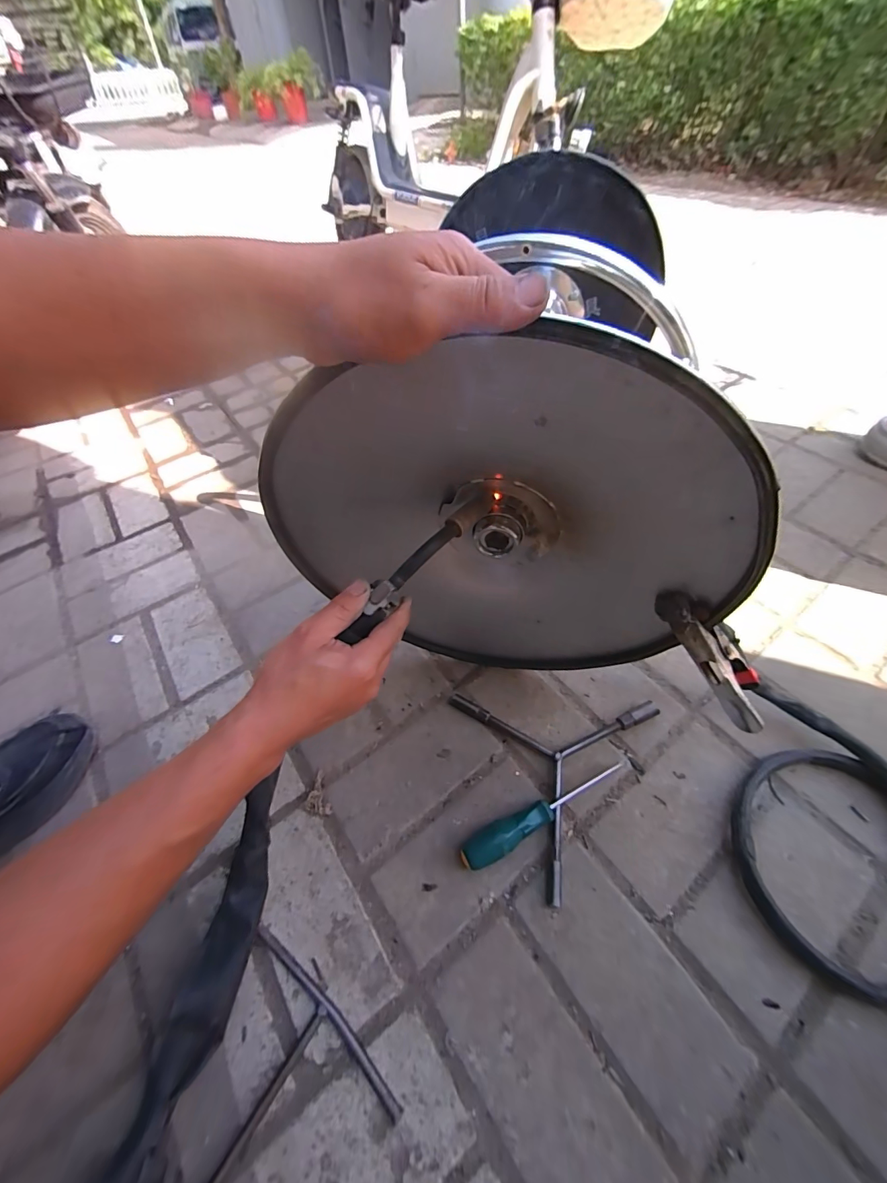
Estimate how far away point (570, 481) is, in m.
0.34
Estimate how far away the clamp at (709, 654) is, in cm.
39.5
